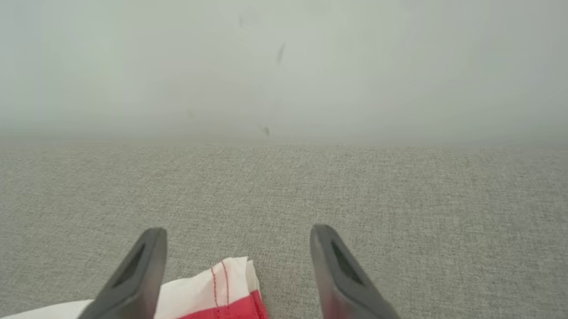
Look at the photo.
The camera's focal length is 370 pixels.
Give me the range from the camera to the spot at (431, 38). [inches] 13.3 in from the camera.
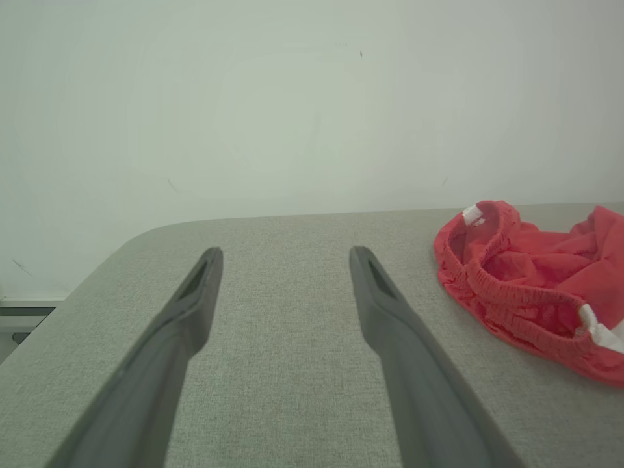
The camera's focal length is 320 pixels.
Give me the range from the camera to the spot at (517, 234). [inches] 12.7 in from the camera.
